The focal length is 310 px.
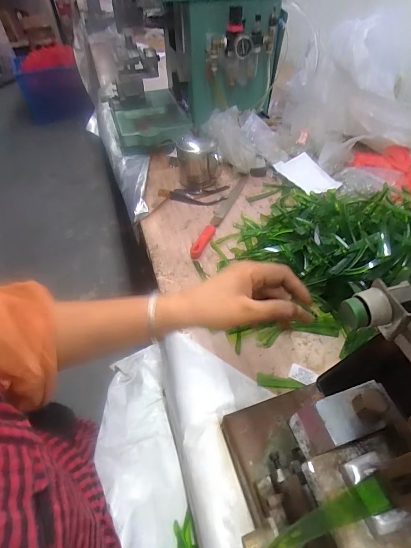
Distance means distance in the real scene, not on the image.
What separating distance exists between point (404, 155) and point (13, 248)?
2102 mm

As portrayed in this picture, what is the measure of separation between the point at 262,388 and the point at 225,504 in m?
0.135

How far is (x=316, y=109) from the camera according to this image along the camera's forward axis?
0.735 meters

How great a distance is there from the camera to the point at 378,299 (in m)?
0.179

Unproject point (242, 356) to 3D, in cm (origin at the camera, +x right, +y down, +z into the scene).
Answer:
(5.3, 12.1, 44.5)

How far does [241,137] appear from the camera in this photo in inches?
27.08

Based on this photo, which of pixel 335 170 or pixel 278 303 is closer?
pixel 278 303

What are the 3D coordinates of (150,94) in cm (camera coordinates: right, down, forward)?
(-18.5, -60.2, 102.6)

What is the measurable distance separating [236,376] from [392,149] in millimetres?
630

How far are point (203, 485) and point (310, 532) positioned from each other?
21.3 cm

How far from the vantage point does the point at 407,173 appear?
0.659 metres

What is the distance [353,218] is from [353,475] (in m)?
0.426

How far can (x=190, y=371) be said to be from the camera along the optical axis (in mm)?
420

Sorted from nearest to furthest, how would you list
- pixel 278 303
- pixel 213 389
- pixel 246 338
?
pixel 278 303 < pixel 213 389 < pixel 246 338

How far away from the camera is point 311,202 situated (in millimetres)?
595

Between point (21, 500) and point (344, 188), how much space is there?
0.722m

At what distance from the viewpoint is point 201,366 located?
1.378 feet

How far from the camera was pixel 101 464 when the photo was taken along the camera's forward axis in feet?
1.360

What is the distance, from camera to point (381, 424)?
20.8 cm

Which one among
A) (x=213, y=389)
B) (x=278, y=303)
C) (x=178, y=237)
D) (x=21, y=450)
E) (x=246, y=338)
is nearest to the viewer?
(x=21, y=450)

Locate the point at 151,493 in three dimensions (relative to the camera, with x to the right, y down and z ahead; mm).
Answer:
(-68, 277, 385)

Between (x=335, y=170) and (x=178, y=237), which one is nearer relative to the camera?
(x=178, y=237)

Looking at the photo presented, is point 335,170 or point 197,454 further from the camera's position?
point 335,170
